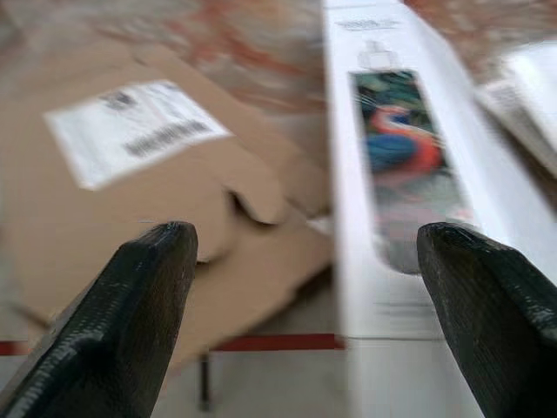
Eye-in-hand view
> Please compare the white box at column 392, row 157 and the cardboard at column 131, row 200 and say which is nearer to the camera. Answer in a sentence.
When the white box at column 392, row 157 and the cardboard at column 131, row 200 are compared by distance to the camera, the closer is the white box.
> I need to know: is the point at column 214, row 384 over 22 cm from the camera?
no
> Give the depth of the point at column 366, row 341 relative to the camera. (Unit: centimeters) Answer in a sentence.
Relative to the camera, the point at column 366, row 341 sits at a depth of 10.3 cm.
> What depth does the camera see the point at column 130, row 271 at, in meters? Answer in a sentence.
The camera is separated from the point at column 130, row 271 by 0.067 m.
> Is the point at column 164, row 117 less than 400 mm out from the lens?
yes
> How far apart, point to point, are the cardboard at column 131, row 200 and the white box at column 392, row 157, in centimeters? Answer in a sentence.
The estimated distance from the white box at column 392, row 157 to the cardboard at column 131, row 200 is 12.9 cm.
